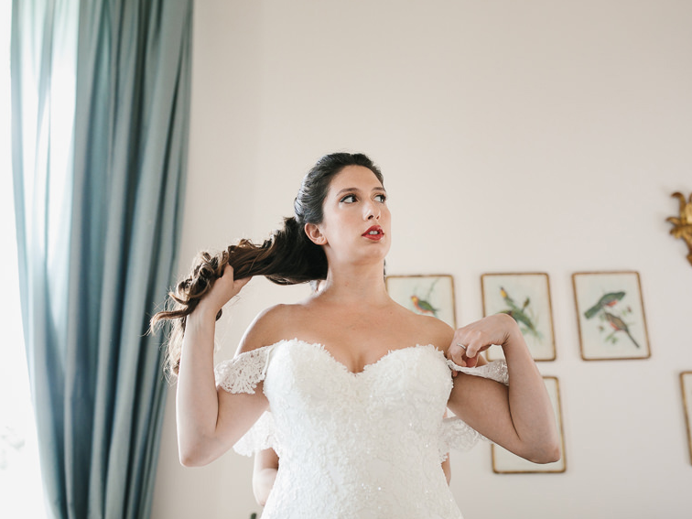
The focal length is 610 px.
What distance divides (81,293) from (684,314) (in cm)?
311

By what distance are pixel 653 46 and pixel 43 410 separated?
3836 millimetres

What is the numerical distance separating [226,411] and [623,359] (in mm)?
2380

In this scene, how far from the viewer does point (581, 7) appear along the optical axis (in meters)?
3.68

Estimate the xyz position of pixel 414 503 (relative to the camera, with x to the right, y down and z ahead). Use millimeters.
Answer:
(159, 569, 1420)

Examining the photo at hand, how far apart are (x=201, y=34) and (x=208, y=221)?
1181 millimetres

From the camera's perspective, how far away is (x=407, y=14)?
12.1ft

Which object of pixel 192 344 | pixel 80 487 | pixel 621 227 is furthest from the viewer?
pixel 621 227

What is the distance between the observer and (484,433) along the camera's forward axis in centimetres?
163

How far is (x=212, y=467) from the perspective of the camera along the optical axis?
3117 mm

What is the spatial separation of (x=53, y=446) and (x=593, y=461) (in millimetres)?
2578

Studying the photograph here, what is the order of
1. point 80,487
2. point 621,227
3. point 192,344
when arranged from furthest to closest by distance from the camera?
point 621,227 → point 80,487 → point 192,344

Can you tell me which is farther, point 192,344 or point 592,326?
point 592,326

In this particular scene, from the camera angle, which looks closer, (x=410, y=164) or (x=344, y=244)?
(x=344, y=244)

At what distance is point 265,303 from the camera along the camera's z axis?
10.8 ft

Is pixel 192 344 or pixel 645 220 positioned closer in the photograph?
pixel 192 344

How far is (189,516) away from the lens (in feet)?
10.1

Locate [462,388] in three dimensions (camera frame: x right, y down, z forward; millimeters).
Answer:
(317, 350, 1648)

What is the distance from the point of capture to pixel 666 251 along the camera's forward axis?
10.9 ft

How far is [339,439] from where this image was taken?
4.85 feet

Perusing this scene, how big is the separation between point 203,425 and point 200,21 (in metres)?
2.92

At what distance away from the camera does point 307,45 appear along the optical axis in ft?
12.0

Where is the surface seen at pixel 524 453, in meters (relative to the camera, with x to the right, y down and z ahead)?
(0.46, 0.50, 1.57)
